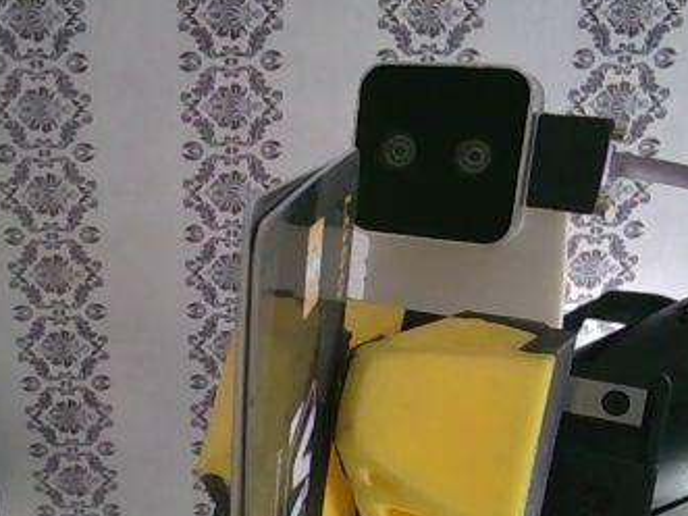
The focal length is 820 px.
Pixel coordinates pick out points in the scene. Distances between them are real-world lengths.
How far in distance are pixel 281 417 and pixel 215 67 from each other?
507mm

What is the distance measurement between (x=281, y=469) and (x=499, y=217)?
0.123 metres

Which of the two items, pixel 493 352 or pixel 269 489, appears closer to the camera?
pixel 269 489

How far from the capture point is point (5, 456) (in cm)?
62.9

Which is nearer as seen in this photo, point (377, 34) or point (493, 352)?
point (493, 352)

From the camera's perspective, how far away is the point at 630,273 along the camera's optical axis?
65.7cm

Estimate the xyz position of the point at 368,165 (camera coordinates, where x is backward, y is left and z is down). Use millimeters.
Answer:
(-212, -6, -23)

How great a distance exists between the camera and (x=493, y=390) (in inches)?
5.20

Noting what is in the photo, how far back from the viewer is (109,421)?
634 mm

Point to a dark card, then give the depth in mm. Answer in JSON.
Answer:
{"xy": [285, 392], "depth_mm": 96}

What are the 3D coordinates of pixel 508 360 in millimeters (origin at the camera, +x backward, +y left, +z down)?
(-135, -26, 17)

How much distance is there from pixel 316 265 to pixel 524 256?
0.117 metres

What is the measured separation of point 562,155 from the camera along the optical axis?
8.14 inches

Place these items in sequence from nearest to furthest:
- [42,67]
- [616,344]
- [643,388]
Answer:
[643,388]
[616,344]
[42,67]

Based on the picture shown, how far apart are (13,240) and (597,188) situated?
0.484 m

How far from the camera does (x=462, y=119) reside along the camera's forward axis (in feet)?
0.674

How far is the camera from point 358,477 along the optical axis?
127 millimetres

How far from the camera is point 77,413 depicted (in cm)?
62.8
